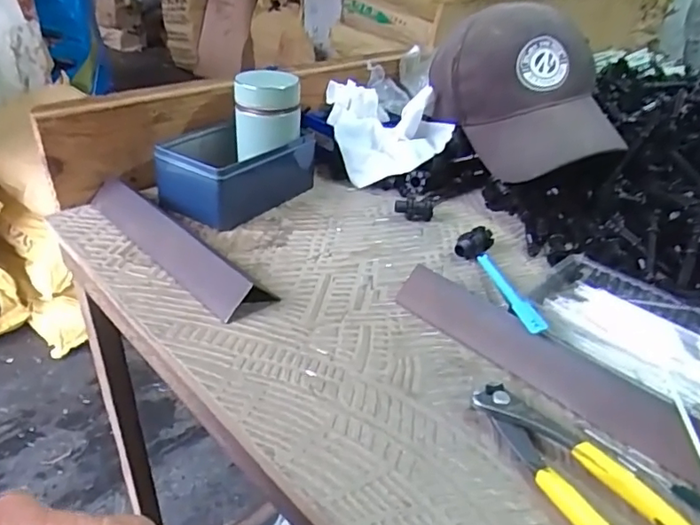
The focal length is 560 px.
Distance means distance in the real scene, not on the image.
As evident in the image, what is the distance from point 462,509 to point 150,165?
464 mm

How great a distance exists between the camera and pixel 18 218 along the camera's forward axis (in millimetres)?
1637

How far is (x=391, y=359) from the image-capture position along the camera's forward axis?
39.0 centimetres

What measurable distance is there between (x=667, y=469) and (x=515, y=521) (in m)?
0.103

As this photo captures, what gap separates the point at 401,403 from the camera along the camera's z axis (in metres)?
0.356

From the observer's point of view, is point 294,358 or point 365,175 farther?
point 365,175

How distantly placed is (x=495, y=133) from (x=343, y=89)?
207 millimetres

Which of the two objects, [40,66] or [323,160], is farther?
[40,66]

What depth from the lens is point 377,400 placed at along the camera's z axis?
1.173 ft

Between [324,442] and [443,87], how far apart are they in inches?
18.30

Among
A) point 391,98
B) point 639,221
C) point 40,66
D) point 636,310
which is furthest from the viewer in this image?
point 40,66

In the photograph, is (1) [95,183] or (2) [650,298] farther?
(1) [95,183]

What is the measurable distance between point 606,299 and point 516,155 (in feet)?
0.608

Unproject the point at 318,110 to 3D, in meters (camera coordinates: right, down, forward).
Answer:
(-0.040, -0.193, 0.717)

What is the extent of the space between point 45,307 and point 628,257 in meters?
1.631

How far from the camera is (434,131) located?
664 millimetres

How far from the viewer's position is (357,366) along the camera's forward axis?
1.253 ft

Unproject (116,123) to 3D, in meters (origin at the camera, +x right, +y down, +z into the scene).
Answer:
(-0.235, -0.139, 0.561)

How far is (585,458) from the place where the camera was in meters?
0.316

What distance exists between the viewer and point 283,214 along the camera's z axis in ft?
1.871

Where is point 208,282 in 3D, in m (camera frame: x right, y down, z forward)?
(-0.111, 0.016, 0.439)

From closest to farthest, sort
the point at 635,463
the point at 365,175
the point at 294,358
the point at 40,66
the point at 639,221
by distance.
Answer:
the point at 635,463 → the point at 294,358 → the point at 639,221 → the point at 365,175 → the point at 40,66

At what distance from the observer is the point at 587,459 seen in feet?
1.035
